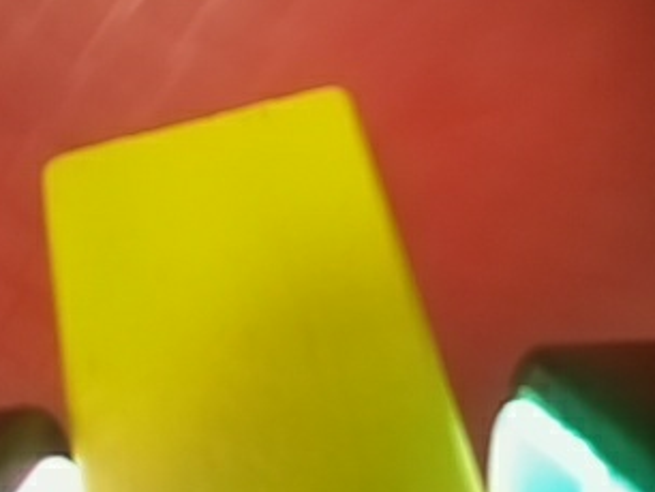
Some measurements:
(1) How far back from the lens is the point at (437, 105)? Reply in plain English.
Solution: As far as I can tell, the point at (437, 105) is 8.1 cm from the camera.
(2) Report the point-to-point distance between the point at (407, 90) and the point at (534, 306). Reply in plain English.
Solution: The segment joining the point at (407, 90) and the point at (534, 306) has a length of 3.0 cm.
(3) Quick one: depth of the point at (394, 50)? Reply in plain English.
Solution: The point at (394, 50) appears at a camera distance of 7.9 cm.
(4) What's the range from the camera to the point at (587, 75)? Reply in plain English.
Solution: From the lens, the point at (587, 75) is about 8.2 cm away.
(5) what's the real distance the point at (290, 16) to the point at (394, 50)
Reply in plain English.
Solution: A straight line from the point at (290, 16) to the point at (394, 50) would be 1.2 cm long.
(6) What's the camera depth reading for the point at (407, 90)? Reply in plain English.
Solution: The point at (407, 90) lies at roughly 8.0 cm from the camera.
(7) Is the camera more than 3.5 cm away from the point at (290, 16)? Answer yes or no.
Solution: Yes
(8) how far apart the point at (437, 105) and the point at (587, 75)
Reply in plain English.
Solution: The segment joining the point at (437, 105) and the point at (587, 75) has a length of 1.8 cm.
